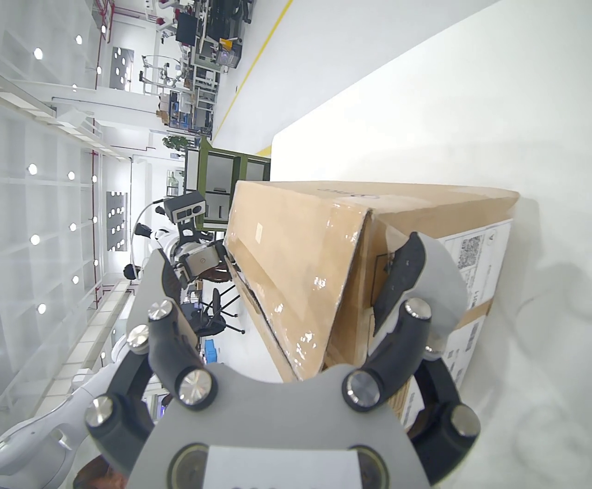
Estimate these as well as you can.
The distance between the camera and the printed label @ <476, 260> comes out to 155 mm.
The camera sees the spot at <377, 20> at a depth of 1127 mm.
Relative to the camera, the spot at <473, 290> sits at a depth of 165 mm.
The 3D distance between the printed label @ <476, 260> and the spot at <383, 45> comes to 1443 mm.
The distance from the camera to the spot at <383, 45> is 1099 mm.
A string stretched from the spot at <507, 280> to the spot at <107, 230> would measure 7287 mm.
